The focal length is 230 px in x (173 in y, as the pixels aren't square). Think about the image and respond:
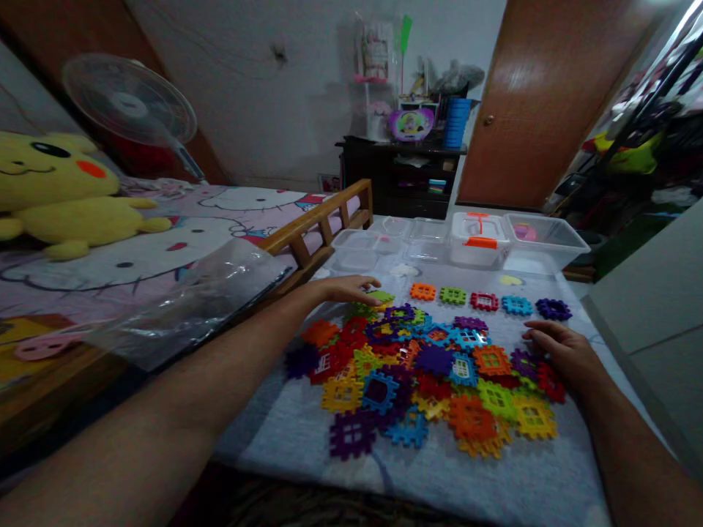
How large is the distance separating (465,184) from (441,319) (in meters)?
2.400

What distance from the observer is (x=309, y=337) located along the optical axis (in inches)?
16.57

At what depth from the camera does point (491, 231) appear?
0.511 m

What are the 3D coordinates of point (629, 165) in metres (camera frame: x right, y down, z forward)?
(1.544, -0.742, 0.936)

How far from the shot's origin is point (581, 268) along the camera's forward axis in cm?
119.9

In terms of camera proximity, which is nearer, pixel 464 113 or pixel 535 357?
pixel 535 357

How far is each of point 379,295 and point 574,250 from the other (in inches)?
17.70

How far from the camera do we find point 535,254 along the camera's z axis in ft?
1.774

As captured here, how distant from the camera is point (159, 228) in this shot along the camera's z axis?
3.260 feet

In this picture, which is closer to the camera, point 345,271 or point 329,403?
point 329,403

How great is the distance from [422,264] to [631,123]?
41.28 inches

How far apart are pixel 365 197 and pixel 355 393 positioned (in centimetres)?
102.2

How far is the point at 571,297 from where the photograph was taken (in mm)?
414

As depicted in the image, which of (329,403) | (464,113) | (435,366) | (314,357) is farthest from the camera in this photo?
(464,113)

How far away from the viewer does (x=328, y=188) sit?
2.548m

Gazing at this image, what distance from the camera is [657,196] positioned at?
0.727 meters

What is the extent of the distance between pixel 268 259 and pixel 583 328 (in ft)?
2.188

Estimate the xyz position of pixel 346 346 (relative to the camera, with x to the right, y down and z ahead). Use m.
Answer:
(-0.005, 0.170, 0.368)

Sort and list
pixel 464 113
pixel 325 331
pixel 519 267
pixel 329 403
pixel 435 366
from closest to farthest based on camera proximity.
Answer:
pixel 435 366 → pixel 329 403 → pixel 325 331 → pixel 519 267 → pixel 464 113

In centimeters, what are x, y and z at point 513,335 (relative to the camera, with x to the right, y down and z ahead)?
(29.5, 17.6, 36.5)

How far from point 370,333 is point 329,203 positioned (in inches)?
21.89

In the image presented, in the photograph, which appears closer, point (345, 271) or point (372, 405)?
point (372, 405)

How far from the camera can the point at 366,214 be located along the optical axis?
1104 millimetres
